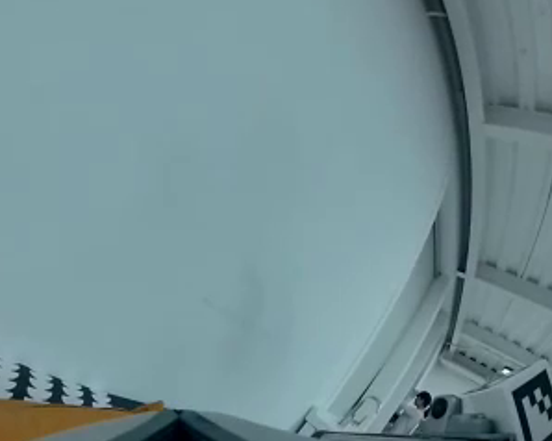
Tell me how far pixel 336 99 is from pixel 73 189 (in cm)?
71.9

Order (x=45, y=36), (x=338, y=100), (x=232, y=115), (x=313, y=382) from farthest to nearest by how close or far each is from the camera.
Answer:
(x=313, y=382), (x=338, y=100), (x=232, y=115), (x=45, y=36)

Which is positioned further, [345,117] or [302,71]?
[345,117]

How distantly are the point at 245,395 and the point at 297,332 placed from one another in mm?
264

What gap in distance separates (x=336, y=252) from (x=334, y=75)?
0.527m

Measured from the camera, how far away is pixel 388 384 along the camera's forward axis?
264.5 cm

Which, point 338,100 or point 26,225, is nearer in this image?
point 26,225

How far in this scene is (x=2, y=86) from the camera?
260mm

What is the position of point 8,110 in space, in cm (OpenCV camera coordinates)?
(-35.0, -18.1, 27.0)

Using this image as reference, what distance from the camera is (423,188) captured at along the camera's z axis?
1.510m

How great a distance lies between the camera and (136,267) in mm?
452

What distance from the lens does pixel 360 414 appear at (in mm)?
1476

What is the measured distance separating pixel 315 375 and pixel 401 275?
29.53 inches

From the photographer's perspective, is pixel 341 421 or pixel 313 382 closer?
pixel 313 382

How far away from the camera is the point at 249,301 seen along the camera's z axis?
686 millimetres

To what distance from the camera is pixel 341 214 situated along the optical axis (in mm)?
926

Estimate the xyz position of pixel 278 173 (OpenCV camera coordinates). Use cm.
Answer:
(0.8, -11.1, 68.4)

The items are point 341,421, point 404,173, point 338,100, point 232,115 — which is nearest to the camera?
point 232,115

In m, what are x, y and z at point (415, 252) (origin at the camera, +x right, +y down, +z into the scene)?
(0.815, 0.162, 1.655)

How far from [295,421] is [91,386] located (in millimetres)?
1023

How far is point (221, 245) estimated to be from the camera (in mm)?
592

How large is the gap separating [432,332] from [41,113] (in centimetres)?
432.1

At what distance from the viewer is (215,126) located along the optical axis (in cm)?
53.7
